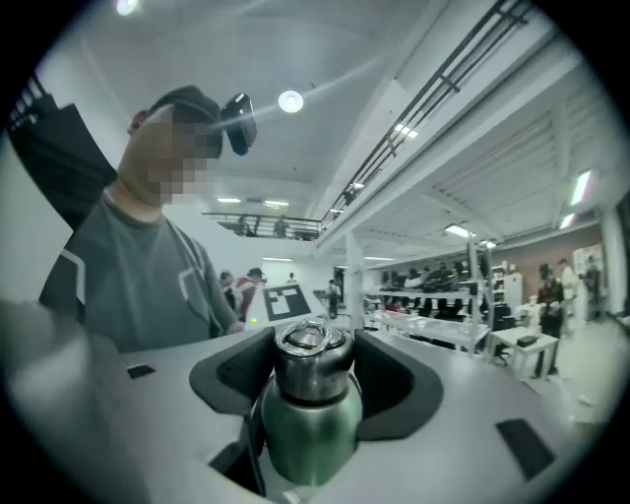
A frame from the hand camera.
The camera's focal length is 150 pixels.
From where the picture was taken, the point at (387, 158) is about 7 feet away.
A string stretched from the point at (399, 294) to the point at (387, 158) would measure 8 feet.
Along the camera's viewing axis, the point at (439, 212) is 8 feet out.
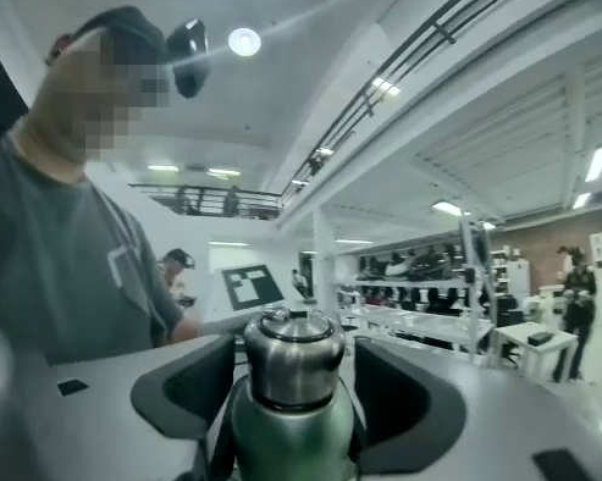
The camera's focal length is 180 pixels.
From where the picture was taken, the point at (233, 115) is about 14 feet away.
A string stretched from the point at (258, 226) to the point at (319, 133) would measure 11 feet.
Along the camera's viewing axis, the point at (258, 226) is 18 feet out.
